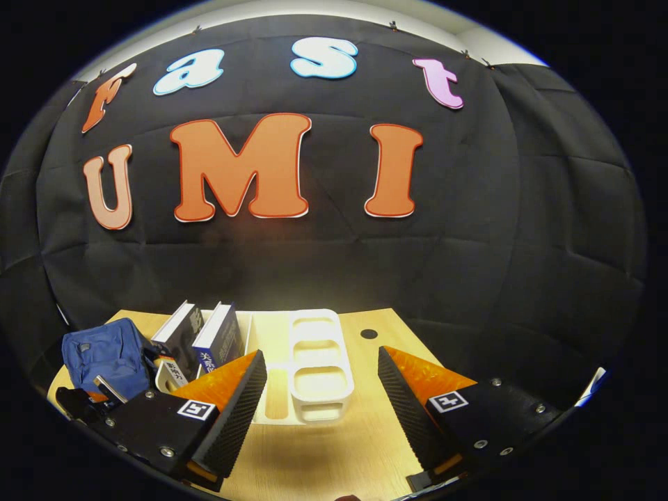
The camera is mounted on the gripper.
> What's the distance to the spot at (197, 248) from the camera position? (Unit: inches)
About 21.8 in
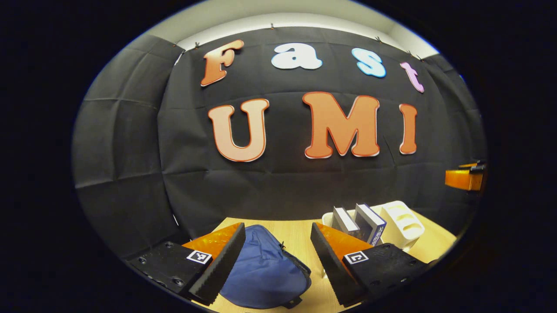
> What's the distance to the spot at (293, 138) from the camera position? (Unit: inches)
About 25.5 in
